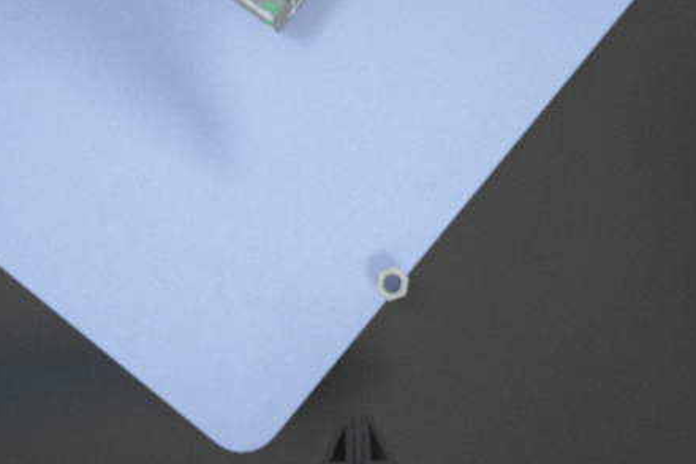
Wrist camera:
which direction should the robot hand go, and how much, to face the nut straight on
Use a full sentence. -> The planar move that aligns the end effector with the nut is 2.1 cm to the right and 0.6 cm up.
What lateral offset do the fingertips have to make up to be aligned with the point at <481, 285>? Use a full sentence. -> Compared with the fingertips, the point at <481, 285> sits off to the side by 5.9 cm to the right.
Tell me the distance from the viewpoint to the nut. Use a full sentence. -> The scene depth at the nut is 19.0 cm.
By how much should the gripper move forward to bring its tips level with the point at <481, 285>? Use a full sentence. -> In the pointing direction, the distance still to close between the jaws and the point at <481, 285> is 9.5 cm.
Relative to the gripper's current aim, how far over and up or down is the point at <450, 208>? Use a full sentence. -> For the TCP to aim directly at the point at <450, 208>, the required in-plane correction is 4.4 cm to the right and 3.5 cm up.
From the tips of the fingers, how far forward along the approach axis is the point at <450, 208>? Use a full sentence. -> Depth-wise, along the approach, the point at <450, 208> lies in front of the fingers by 10.6 cm.
